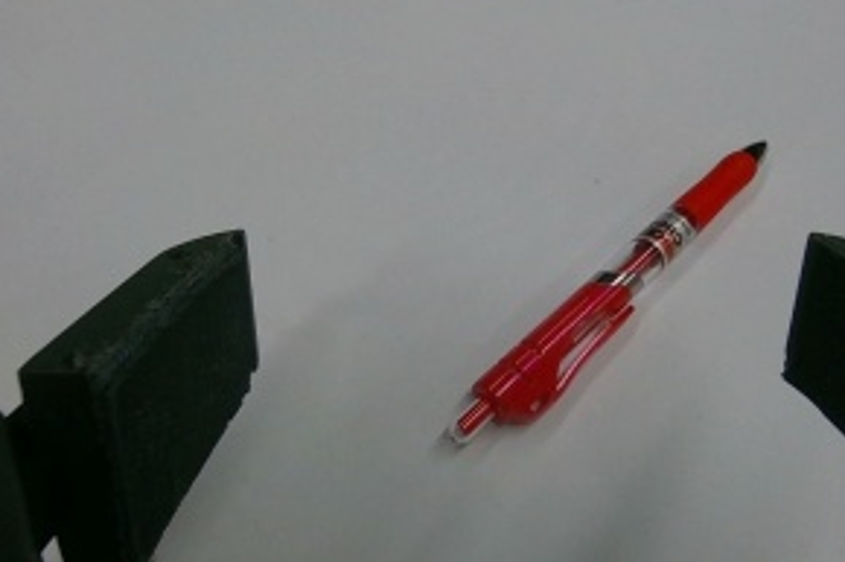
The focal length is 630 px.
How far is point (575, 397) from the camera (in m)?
0.162
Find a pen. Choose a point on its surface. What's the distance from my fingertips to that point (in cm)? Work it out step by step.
Where the fingertips would meet: pixel (520, 260), depth ≈ 11.4 cm
Pen: pixel (514, 391), depth ≈ 15.4 cm
Forward = object depth − fingertip depth = 15.4 − 11.4 = 4.0 cm
Right of the fingertips ≈ 0.2 cm
Down from the fingertips ≈ 3.5 cm
Straight-line distance = √(forward² + right² + down²) = √(4.0² + 0.2² + 3.5²) = 5.3 cm
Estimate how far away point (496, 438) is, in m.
0.154
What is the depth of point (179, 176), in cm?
20.8
